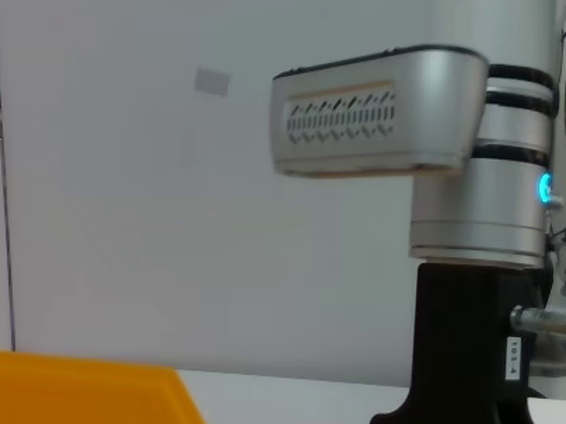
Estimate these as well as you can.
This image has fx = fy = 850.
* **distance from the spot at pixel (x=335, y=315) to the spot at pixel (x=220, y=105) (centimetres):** 20.9
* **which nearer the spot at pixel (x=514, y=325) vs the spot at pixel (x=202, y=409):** spot at pixel (x=514, y=325)
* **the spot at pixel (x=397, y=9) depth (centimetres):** 69.0
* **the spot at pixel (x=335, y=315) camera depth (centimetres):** 75.4
